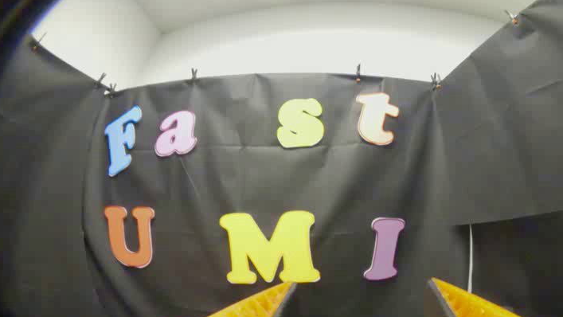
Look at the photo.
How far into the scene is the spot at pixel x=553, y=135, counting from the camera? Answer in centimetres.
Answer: 38.9 cm
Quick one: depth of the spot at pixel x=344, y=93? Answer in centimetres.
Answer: 108.3 cm
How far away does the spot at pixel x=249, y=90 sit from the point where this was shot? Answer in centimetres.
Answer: 111.9 cm
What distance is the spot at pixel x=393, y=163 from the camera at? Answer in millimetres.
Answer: 953 mm
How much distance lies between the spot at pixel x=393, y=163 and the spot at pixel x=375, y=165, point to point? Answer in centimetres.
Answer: 7.9 cm
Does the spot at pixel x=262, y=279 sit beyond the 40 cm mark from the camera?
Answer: Yes
